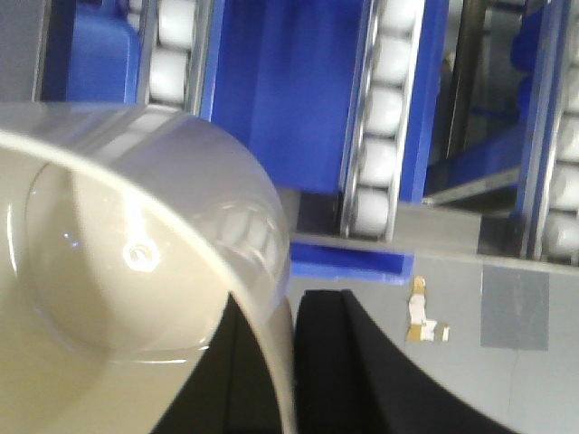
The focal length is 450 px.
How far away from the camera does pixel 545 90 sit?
361 millimetres

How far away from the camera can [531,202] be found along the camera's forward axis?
13.94 inches

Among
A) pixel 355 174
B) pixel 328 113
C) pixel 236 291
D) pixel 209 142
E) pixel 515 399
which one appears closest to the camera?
pixel 236 291

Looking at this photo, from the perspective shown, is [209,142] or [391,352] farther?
[209,142]

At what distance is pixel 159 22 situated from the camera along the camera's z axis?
297 millimetres

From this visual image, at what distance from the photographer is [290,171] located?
0.774m

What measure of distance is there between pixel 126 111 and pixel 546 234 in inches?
12.99

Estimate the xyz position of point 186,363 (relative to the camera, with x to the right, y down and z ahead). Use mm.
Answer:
(-38, 59, 166)

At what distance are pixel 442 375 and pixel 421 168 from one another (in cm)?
58.3

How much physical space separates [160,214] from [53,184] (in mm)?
94

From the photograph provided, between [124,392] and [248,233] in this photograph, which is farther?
[124,392]

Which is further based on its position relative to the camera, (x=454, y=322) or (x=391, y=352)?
(x=454, y=322)

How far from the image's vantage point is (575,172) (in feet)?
1.080

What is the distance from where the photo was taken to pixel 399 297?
996mm

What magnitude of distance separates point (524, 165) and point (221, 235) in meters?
0.374

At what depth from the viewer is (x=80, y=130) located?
8.6 cm

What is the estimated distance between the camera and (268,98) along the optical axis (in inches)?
30.72

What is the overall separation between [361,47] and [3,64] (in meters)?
0.247

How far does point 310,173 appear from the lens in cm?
77.3

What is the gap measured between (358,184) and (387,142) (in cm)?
3.6

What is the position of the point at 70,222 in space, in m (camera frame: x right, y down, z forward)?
(-0.078, 0.007, 0.160)

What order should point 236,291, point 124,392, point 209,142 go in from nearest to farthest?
point 236,291
point 209,142
point 124,392

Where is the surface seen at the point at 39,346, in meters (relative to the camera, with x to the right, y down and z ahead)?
(-0.089, 0.051, 0.160)
